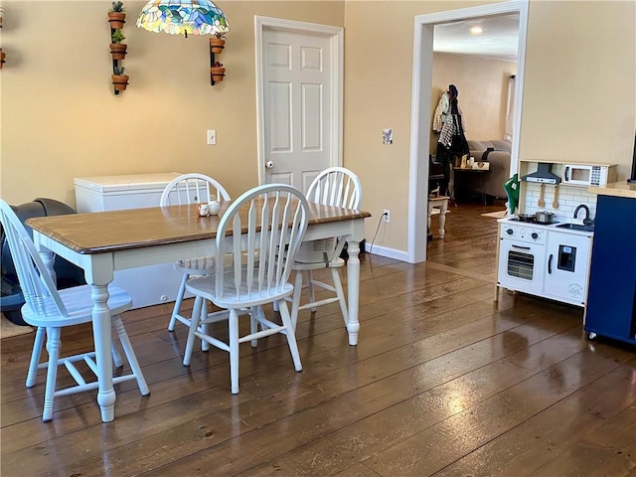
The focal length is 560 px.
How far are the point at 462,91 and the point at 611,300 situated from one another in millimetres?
6993

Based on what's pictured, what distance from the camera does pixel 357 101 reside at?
5238mm

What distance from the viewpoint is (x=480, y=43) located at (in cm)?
798

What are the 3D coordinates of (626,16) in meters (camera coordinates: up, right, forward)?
(1.35, 1.87, 3.41)

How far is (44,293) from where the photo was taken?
7.89 ft

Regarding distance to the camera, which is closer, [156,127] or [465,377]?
[465,377]

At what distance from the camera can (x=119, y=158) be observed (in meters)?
4.05

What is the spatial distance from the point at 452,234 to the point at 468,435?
422cm

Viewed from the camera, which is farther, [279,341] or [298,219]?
[279,341]

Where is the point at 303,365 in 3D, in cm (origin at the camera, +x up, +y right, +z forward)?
(-65, -7, 286)

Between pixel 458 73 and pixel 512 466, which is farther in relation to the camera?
pixel 458 73

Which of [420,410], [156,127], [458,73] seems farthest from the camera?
[458,73]

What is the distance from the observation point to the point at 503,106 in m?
10.2

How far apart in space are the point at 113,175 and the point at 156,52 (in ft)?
3.14

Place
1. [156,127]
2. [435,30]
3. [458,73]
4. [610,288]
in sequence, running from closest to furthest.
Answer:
[610,288]
[156,127]
[435,30]
[458,73]

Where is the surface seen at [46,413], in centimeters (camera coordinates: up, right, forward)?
(-73, -112, 232)

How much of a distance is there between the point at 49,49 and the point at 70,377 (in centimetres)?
221

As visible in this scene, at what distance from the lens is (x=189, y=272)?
2.92 m

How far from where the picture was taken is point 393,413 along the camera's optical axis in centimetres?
239

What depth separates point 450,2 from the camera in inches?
173

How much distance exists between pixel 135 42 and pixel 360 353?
2.71 meters

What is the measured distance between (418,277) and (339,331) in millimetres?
1381

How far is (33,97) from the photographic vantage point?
3.65 m
